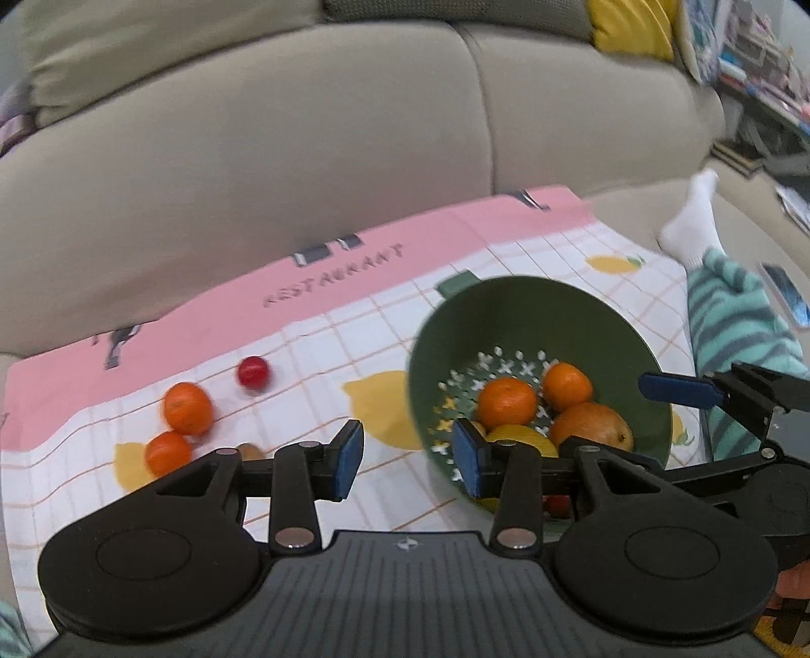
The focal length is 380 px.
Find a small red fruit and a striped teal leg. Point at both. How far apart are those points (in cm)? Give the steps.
Small red fruit: at (254, 371), depth ≈ 30.5 cm
Striped teal leg: at (724, 293), depth ≈ 30.6 cm
Difference in the image plane ≈ 48.7 cm
Depth difference = 30.6 - 30.5 = 0.1 cm
Total distance = √(difference in the image plane² + depth difference²) = √(48.7² + 0.1²) = 48.7 cm
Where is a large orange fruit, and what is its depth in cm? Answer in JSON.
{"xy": [187, 405], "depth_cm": 26.2}
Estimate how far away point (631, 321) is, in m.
0.361
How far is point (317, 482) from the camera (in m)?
0.098
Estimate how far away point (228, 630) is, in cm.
3.6
